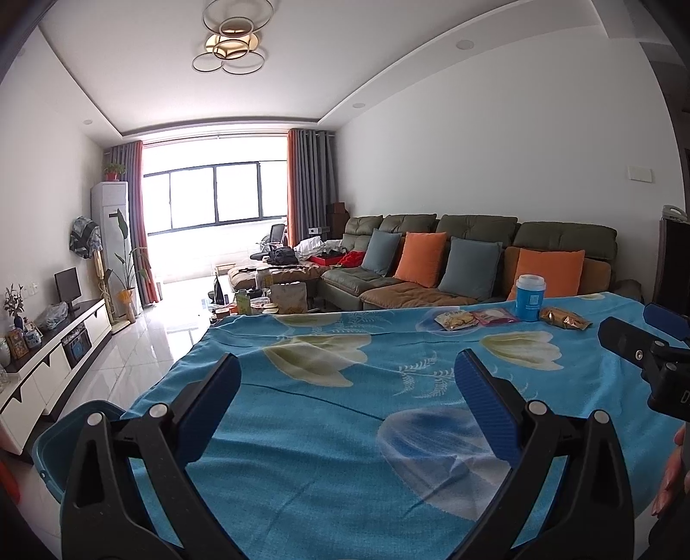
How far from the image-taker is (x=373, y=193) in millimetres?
2848

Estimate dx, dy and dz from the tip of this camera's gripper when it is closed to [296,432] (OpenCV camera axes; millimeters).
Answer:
(-40, 87, 49)

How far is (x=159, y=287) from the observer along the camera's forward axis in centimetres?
287.6

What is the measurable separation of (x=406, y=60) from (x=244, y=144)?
8.999ft

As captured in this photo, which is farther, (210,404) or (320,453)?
(320,453)

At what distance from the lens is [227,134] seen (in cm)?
286.7

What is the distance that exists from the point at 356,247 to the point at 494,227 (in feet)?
4.701

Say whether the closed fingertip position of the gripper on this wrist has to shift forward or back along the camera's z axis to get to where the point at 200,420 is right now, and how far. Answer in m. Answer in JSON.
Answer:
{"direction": "back", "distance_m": 0.064}

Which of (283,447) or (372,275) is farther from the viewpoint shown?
(372,275)

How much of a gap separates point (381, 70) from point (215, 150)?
2784 millimetres

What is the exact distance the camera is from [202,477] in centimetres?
12.0

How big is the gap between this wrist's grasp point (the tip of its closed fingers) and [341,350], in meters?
0.191

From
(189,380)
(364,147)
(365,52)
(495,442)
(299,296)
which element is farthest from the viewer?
(364,147)

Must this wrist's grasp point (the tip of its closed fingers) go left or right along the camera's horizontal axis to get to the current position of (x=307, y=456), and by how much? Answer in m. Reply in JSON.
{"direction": "left", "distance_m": 0.029}

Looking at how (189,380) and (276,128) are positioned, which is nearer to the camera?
(189,380)

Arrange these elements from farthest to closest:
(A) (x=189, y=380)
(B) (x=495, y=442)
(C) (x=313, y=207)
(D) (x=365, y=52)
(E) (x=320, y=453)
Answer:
(C) (x=313, y=207), (D) (x=365, y=52), (A) (x=189, y=380), (E) (x=320, y=453), (B) (x=495, y=442)

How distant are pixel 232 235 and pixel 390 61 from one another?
3585mm

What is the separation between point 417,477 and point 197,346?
0.310 m

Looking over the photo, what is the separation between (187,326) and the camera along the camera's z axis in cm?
210.1

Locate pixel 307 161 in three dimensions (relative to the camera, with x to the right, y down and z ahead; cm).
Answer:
(-55.0, -154.7, 327.8)

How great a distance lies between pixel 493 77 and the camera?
125.4 centimetres

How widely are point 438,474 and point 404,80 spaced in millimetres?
2661

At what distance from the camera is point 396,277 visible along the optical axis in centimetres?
192.1

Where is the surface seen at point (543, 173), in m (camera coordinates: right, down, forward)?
(1.158, -0.619, 1.168)

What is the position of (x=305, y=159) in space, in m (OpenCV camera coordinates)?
(-0.578, -1.573, 3.260)

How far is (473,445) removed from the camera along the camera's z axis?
149 millimetres

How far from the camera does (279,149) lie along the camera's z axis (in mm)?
3845
